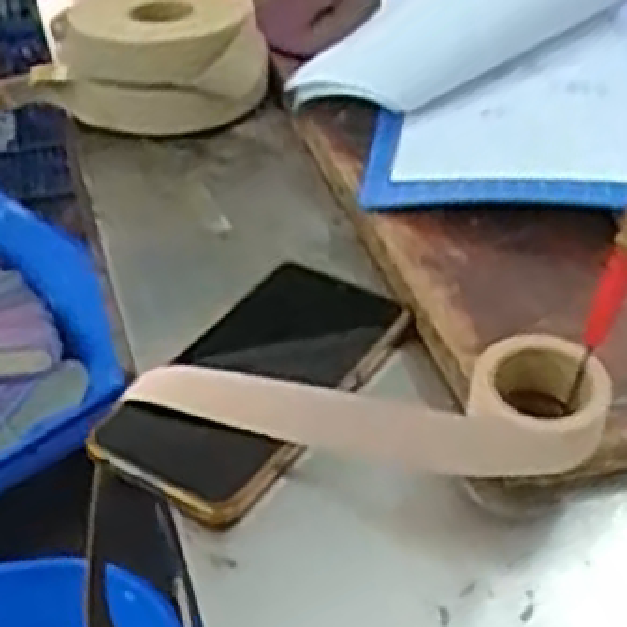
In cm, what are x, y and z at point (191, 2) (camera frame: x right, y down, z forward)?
(-7.5, -19.1, 71.9)

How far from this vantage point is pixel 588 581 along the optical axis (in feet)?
1.507

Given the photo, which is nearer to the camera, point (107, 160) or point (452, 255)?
point (452, 255)

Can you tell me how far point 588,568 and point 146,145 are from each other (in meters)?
0.361

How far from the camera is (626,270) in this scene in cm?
45.2

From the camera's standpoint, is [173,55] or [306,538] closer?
[306,538]

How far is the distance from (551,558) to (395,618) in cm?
7.2

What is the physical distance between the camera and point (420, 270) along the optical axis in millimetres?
572

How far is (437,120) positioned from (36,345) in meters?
0.903

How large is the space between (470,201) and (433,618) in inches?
9.18

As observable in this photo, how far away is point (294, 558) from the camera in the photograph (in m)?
0.456

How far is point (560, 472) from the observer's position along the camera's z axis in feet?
1.625

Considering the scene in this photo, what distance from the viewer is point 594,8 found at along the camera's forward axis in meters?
0.689

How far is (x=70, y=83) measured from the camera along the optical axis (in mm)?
688

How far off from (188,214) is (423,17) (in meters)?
0.177

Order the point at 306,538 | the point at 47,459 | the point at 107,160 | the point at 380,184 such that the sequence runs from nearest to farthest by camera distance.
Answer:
1. the point at 306,538
2. the point at 380,184
3. the point at 107,160
4. the point at 47,459

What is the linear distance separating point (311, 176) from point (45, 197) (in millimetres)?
1398

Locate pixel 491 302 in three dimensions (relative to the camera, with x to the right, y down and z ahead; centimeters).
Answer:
(8.2, -0.5, 55.5)

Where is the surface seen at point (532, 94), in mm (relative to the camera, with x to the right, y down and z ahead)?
(120, -122, 674)

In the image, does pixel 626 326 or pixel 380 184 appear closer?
pixel 626 326

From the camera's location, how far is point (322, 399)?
493 mm

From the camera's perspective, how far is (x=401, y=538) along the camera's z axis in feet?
1.534

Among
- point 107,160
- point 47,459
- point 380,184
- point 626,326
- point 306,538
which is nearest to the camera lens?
point 306,538
